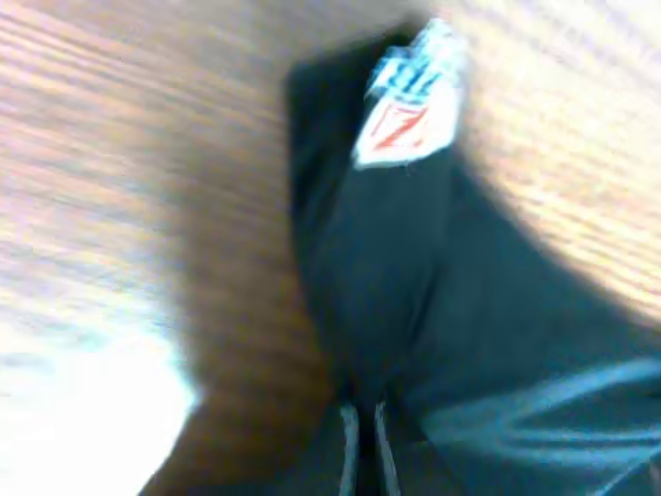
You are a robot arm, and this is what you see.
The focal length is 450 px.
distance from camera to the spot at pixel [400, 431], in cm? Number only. 7.2
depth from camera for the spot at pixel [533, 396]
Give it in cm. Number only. 15.9
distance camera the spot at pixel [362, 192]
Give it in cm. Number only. 14.9
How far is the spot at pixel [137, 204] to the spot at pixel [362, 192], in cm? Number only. 7.1
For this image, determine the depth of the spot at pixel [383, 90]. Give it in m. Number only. 0.149
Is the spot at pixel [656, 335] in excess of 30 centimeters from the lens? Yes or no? no
